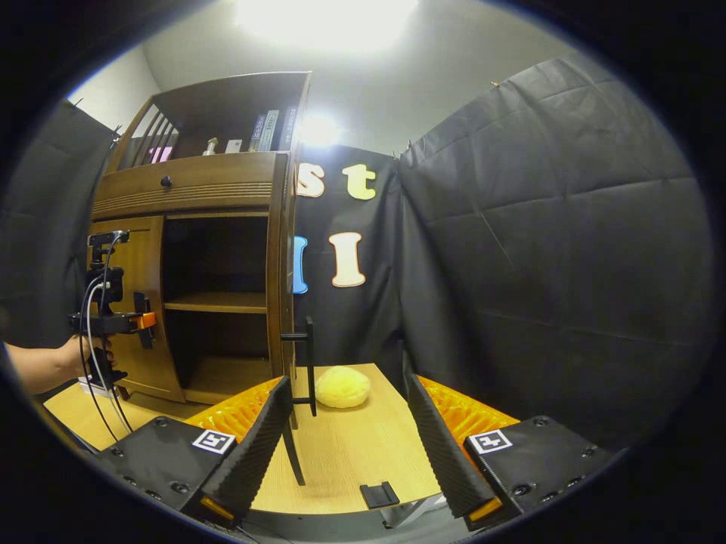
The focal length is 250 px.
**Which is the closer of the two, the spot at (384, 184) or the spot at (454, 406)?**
The spot at (454, 406) is closest.

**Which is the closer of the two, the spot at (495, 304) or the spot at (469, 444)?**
The spot at (469, 444) is closest.

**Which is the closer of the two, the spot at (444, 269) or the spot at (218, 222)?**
The spot at (218, 222) is closest.

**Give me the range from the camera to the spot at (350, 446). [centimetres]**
About 44 centimetres from the camera.

